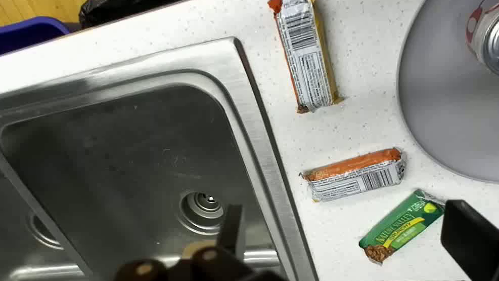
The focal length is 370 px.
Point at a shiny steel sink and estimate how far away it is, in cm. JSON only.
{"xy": [262, 149], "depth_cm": 45.0}
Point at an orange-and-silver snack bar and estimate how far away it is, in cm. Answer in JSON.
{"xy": [357, 175], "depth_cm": 42.4}
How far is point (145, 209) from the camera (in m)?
0.58
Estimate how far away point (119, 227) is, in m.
0.62
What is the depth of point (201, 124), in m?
0.45
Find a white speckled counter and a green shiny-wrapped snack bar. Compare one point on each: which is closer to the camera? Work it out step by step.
White speckled counter: pixel (367, 124), depth ≈ 41.0 cm
Green shiny-wrapped snack bar: pixel (402, 223), depth ≈ 46.9 cm
Depths: 41.0 < 46.9
Closer to the camera: white speckled counter
